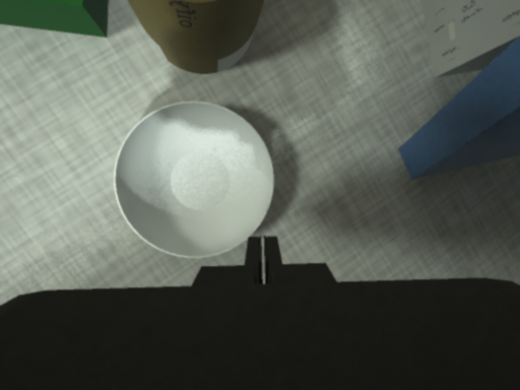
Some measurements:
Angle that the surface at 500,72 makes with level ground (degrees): 90
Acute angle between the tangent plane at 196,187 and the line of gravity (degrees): 90
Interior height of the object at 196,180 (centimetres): 3.7
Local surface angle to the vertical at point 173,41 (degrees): 2
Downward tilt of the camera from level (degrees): 81
